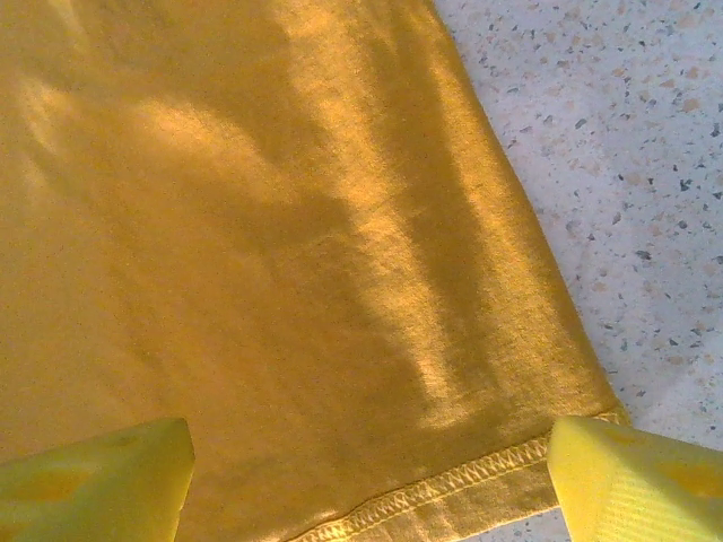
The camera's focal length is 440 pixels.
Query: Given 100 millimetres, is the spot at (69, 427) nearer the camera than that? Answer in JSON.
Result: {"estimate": false}
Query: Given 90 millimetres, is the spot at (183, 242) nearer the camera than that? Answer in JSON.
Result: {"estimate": false}
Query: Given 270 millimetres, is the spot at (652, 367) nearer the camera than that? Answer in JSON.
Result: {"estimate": true}
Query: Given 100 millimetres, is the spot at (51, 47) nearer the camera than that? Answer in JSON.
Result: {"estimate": false}
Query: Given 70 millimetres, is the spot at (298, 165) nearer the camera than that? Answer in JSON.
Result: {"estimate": false}
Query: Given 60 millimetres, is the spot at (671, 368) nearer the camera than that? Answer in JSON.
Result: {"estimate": false}
